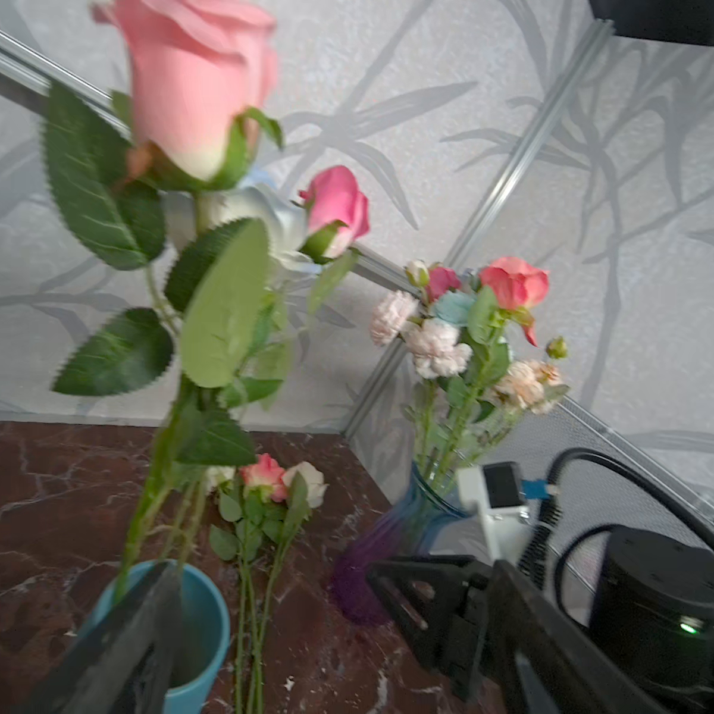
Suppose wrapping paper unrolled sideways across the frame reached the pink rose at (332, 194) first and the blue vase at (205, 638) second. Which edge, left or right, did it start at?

right

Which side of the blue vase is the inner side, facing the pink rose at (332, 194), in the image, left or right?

right

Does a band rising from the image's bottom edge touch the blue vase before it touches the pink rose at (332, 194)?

yes

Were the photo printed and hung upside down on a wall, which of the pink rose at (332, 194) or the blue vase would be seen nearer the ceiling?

the blue vase

